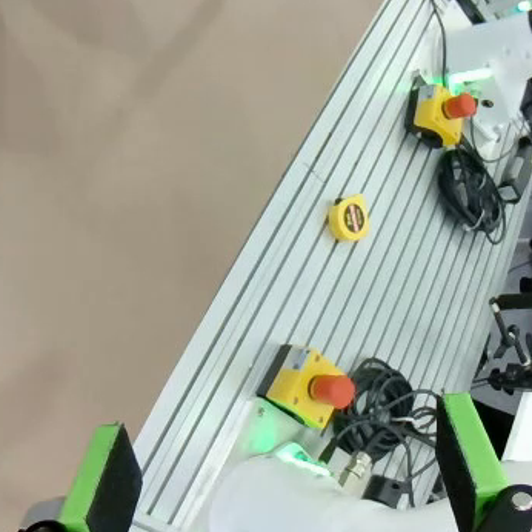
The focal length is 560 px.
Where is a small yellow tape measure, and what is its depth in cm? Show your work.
Location: (346, 216)
Edges: (348, 197), (348, 240)
Size in pixels = 240 - 197 = 43 px
Real size ≈ 5.8 cm
Distance = focal length × real size / size in pixels = 560 × 5.8 / 43 = 75.5 cm
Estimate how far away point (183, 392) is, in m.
0.600
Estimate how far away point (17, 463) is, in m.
0.353
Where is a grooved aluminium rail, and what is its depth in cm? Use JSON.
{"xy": [402, 294], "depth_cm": 83.5}
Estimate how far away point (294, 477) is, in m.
0.579
